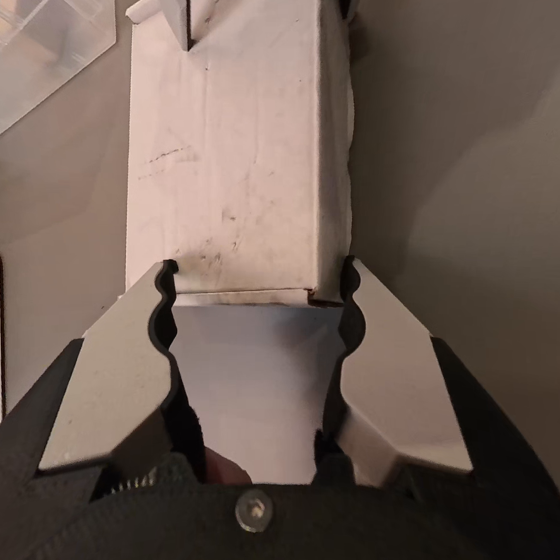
- Less than 60 millimeters between the lens and the closed white mailer box at (228, 163)? Return a boolean.
- false
- Need the closer of the point at (366, 500) and the point at (478, 394) to the camera.
- the point at (366, 500)
- Which is the far one, the point at (382, 468) or the point at (124, 62)?
- the point at (124, 62)
- Range to the point at (210, 356) (mm)?
- 192 millimeters
- As seen in the photo, which lies farther from the camera: the point at (336, 201) or the point at (376, 505)?
- the point at (336, 201)
